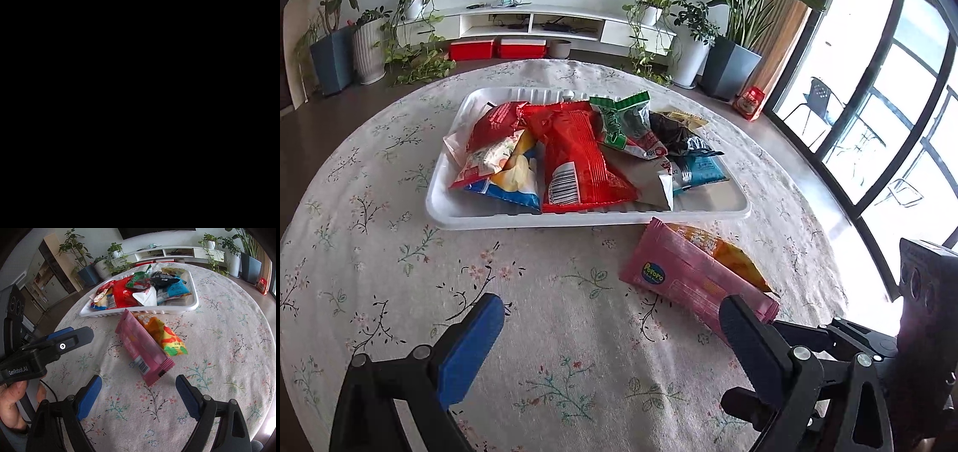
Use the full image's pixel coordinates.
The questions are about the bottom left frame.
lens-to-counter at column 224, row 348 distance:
114 millimetres
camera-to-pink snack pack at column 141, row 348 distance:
129 millimetres
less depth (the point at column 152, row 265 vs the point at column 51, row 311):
the point at column 152, row 265
